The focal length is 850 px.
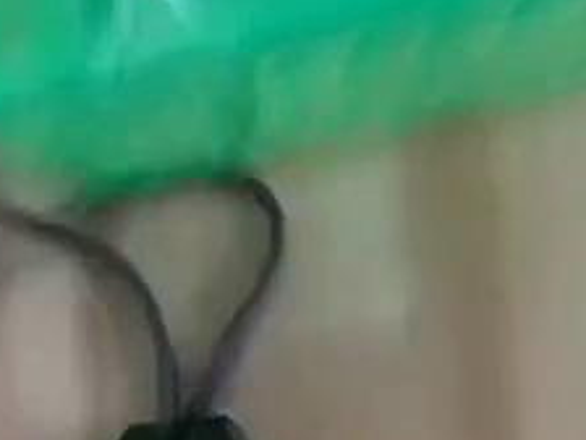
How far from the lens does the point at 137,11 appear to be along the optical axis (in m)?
0.121

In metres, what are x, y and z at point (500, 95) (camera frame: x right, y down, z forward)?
(0.025, -0.015, 0.117)

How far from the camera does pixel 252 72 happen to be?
67 millimetres

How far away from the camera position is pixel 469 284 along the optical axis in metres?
0.115

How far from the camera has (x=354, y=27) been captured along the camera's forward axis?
0.065m

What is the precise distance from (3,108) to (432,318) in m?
0.068

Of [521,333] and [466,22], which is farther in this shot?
[521,333]

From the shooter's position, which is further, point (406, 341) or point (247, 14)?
point (406, 341)

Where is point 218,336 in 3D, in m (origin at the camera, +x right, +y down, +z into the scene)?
(-0.010, 0.015, 0.113)

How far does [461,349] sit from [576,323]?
0.046 ft

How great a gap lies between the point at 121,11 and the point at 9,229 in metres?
0.034

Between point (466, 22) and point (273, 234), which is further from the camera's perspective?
point (273, 234)

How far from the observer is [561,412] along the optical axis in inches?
4.39

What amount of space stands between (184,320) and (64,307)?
0.055ft

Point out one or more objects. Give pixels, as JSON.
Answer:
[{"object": "thin dark rubber band", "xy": [113, 273]}]

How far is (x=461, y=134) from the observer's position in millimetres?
120

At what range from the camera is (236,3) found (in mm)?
64

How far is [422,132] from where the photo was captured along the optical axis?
0.120 meters
